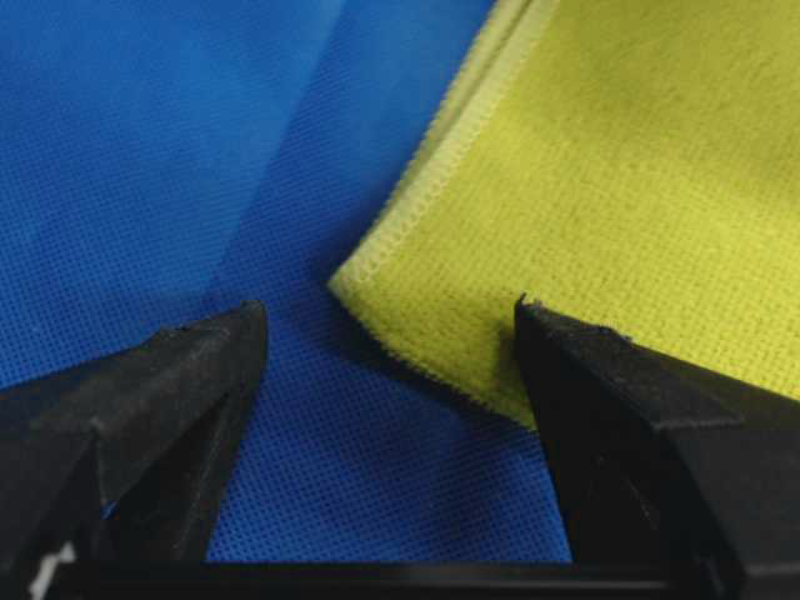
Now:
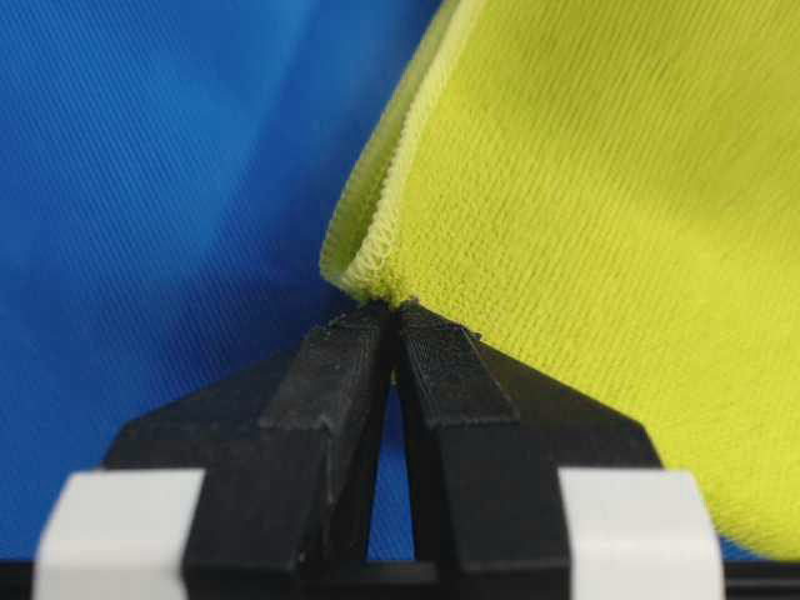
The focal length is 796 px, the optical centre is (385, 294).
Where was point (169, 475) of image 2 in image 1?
moved
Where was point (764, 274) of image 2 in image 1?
out of view
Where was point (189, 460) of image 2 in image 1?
on the gripper
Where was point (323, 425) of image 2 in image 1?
on the gripper
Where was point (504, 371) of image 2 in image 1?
on the gripper
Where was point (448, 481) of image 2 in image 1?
on the gripper
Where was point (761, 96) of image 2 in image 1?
out of view
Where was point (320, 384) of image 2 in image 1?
on the gripper
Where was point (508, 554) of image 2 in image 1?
on the gripper
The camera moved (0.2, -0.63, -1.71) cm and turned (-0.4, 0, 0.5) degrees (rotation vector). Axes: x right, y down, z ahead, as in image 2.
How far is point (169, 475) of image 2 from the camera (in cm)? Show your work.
Same point in image 1: it moved, so can't triangulate
Depth ≈ 7.6 cm
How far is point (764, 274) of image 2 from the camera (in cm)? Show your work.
Same point in image 1: out of view, so can't triangulate
Depth ≈ 17.5 cm
